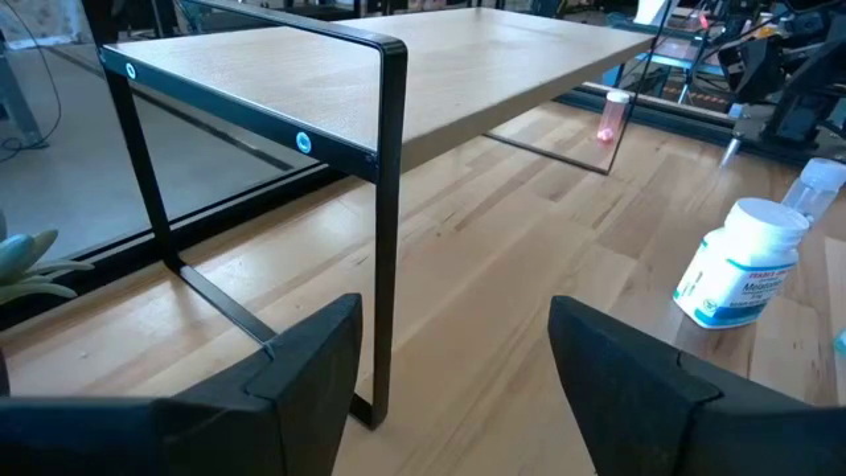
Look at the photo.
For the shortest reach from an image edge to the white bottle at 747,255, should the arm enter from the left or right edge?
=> Right.
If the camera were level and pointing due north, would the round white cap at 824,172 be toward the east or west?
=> East.
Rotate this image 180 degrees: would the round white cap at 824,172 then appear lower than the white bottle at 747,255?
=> Yes.
